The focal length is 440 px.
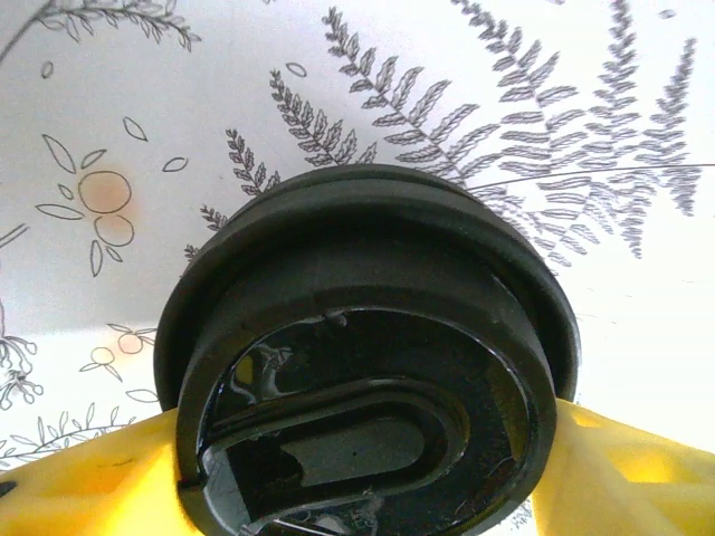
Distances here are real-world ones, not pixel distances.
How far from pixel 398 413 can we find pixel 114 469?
47 mm

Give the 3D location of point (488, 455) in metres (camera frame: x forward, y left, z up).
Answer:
(0.079, -0.023, -0.034)

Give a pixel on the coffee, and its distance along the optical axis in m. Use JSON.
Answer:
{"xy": [369, 336], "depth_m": 0.069}

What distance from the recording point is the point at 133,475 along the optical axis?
6.6 cm

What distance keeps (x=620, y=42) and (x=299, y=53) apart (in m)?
0.084

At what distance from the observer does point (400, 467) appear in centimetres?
7.9

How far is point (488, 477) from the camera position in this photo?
3.21 inches

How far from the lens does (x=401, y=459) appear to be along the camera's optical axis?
78mm

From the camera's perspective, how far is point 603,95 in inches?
4.62

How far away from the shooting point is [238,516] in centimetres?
8.4

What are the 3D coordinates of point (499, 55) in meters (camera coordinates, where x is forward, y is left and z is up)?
(0.111, -0.036, 0.055)

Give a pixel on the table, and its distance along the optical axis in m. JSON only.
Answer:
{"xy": [626, 290], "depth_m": 0.137}

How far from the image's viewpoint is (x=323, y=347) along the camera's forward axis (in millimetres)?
70

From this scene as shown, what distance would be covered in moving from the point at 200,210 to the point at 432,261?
2.86 inches

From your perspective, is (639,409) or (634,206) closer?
(634,206)

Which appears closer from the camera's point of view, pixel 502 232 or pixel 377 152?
pixel 502 232

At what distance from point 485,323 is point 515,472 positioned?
0.116 ft

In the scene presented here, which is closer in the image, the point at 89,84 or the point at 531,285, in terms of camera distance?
the point at 531,285

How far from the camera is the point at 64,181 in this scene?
0.110 metres
